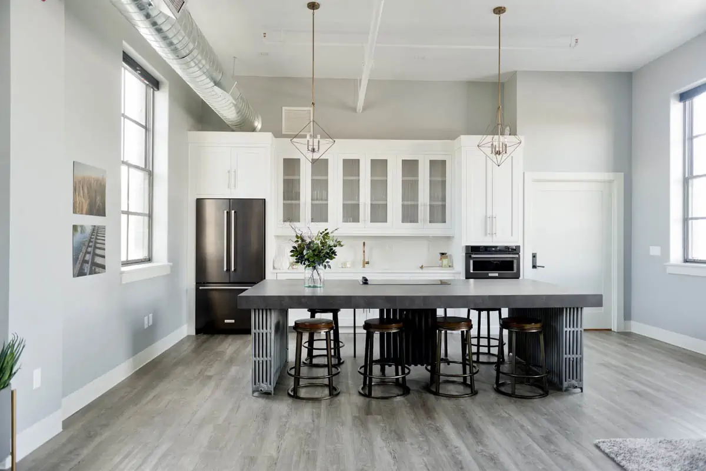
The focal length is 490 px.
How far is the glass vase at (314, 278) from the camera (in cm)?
409.0
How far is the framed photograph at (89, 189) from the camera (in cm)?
361.3
